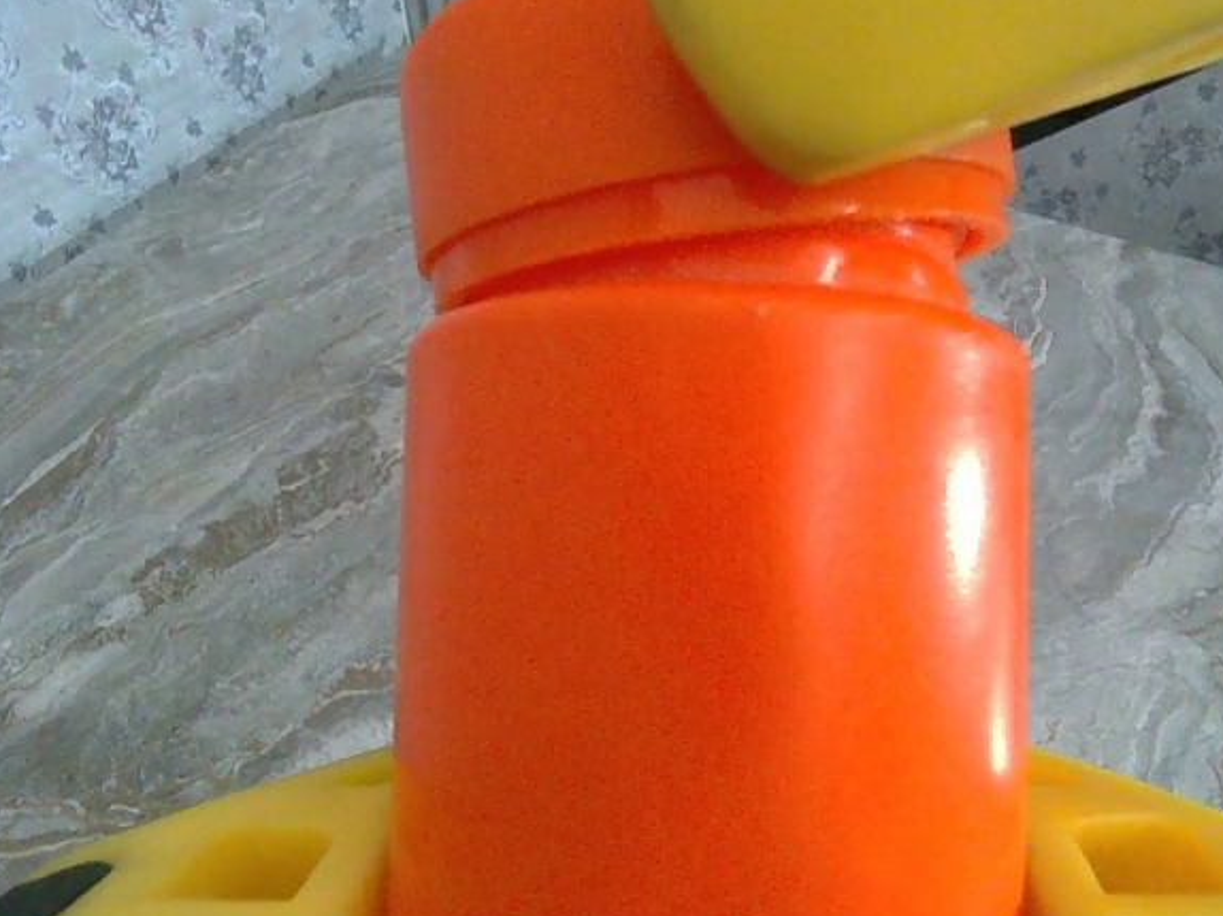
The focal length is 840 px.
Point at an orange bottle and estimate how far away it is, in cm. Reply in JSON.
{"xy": [712, 629], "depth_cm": 5.2}
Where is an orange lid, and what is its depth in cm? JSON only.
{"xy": [548, 90], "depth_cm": 5.5}
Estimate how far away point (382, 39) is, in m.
0.680
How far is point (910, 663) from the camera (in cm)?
5.5
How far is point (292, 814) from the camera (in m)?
0.069
